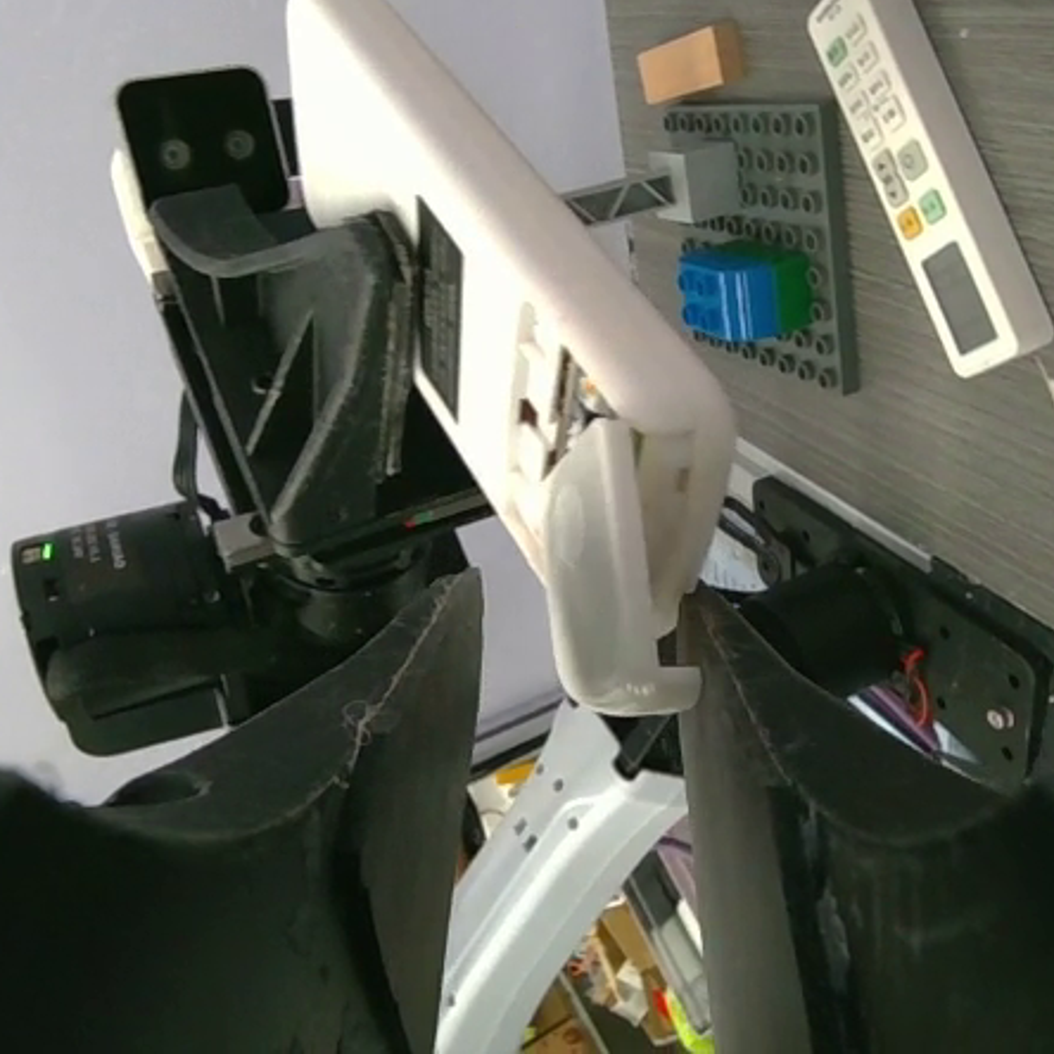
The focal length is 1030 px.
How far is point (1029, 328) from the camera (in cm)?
35.1
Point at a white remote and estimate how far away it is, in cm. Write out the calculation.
Location: (943, 210)
Opposite edges: (879, 187), (975, 145)
Size in pixels = √((975 − 879)² + (187 − 145)²) = 105 px
Physical size ≈ 3.6 cm
Distance = focal length × physical size ÷ size in pixels = 1030 × 3.6 ÷ 105 = 35.3 cm
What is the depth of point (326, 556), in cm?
23.5
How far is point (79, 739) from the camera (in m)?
0.303
